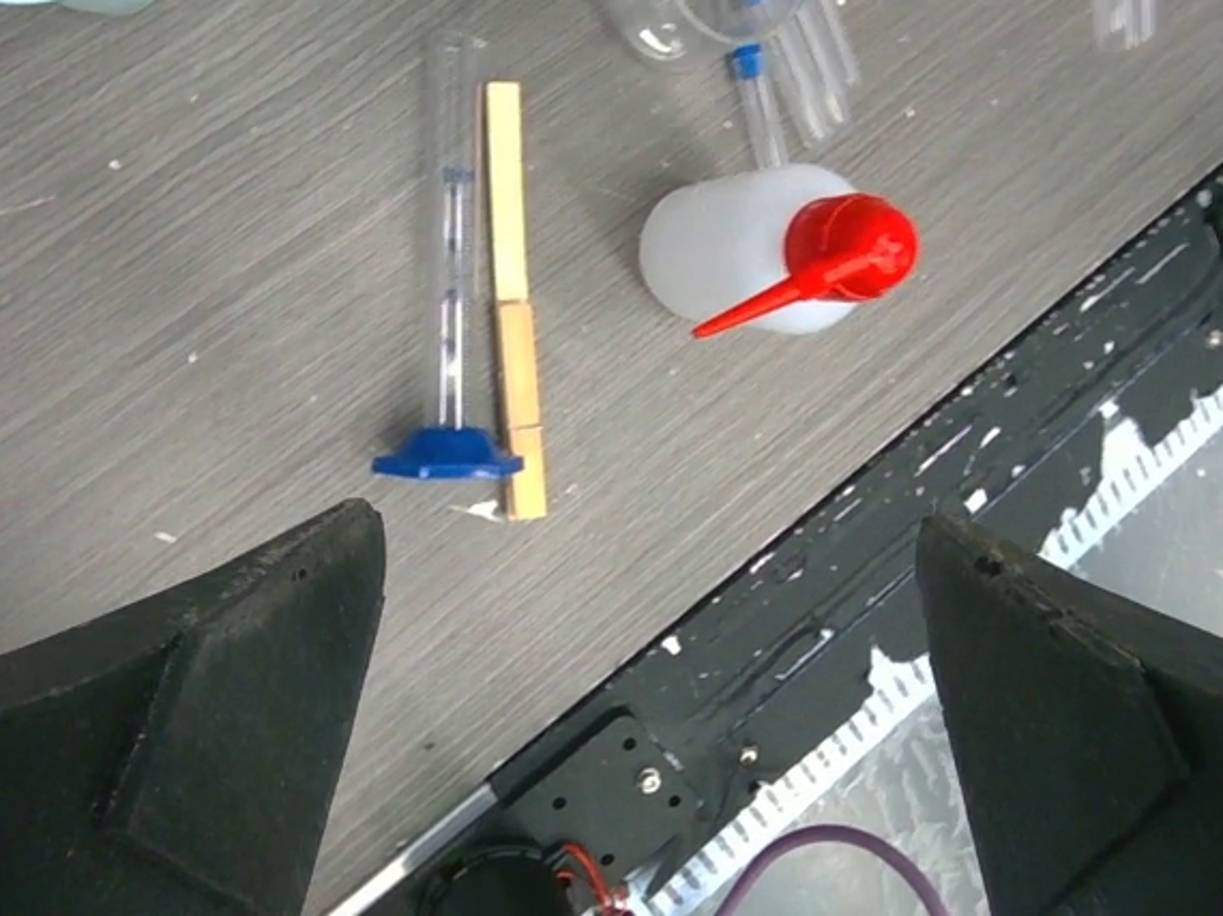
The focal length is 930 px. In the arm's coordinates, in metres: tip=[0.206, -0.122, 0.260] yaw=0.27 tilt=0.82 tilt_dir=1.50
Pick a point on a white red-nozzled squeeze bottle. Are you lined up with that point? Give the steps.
White red-nozzled squeeze bottle: pixel (773, 245)
Spot straight below the gripper: (458, 392)
Offset right in the picture ~ 0.091 m
Offset up in the picture ~ 0.054 m
Picture right, in the arm's axes = (cos(yaw), sin(yaw)) = (cos(0.27), sin(0.27)) = (0.964, 0.267)
Picture up, in the arm's axes = (-sin(yaw), cos(yaw)) = (-0.267, 0.964)
Move = offset right * picture right + offset up * picture up = 0.091 * (0.964, 0.267) + 0.054 * (-0.267, 0.964) = (0.073, 0.076) m
Target = tip + move = (0.206, -0.122) + (0.073, 0.076) = (0.279, -0.046) m
Length of the move = sqrt(0.073**2 + 0.076**2) = 0.105 m
Lined up (within 0.02 m)? 0.105 >= 0.02, so no
